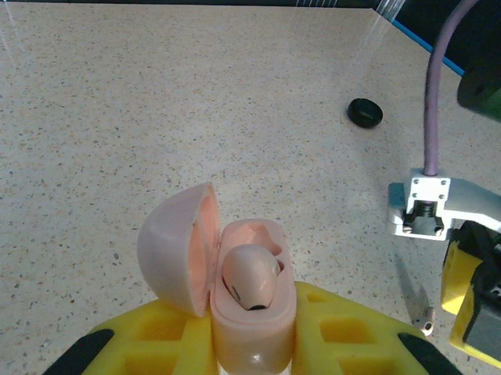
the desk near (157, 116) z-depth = 33.9 cm
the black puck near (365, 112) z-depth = 41.3 cm
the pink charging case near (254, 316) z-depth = 6.4 cm
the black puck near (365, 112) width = 4.9 cm
